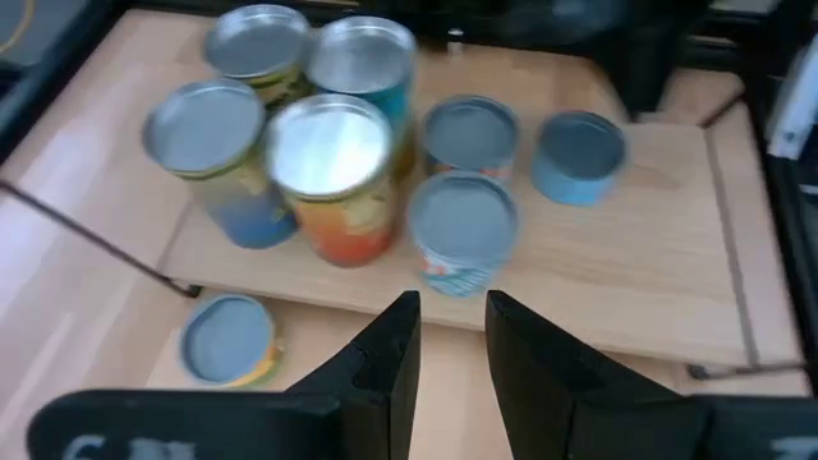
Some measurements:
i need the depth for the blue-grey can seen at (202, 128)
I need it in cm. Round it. The blue-grey can seen at (202, 128) sits about 23 cm away.
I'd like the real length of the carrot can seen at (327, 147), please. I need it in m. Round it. About 0.11 m.
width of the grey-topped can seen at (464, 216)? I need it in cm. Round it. 6 cm wide.
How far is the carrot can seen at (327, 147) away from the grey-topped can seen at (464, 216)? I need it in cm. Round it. Just about 9 cm.
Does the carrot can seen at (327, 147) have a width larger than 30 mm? Yep.
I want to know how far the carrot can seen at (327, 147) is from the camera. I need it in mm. I'd say 223 mm.
